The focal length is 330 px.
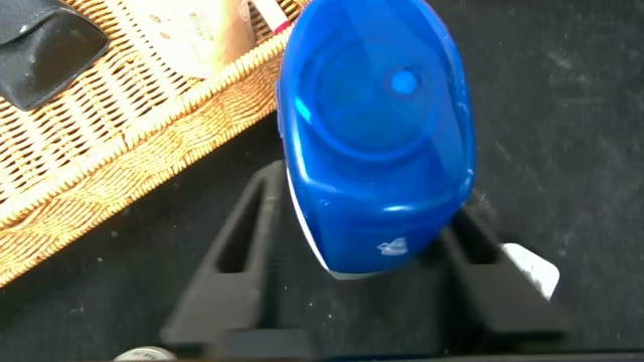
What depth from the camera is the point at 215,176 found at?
0.702 ft

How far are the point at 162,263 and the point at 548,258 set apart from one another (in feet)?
0.797

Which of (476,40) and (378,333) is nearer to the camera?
(378,333)

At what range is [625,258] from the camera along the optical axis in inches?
8.01

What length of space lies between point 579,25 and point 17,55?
0.378 meters

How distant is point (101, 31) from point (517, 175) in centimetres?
29.0

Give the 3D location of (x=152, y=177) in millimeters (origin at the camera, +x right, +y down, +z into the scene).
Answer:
(-102, -2, 202)

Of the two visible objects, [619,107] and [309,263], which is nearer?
[309,263]

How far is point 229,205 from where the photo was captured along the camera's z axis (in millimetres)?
211

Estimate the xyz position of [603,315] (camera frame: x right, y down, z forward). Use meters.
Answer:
(0.175, 0.083, 0.196)

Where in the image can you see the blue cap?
(377, 131)

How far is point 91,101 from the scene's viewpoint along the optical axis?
0.218 metres

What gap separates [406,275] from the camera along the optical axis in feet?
0.658

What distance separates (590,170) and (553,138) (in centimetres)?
3.1

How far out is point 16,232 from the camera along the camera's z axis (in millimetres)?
162

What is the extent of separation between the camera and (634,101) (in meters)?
0.226

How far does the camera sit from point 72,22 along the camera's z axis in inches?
7.71
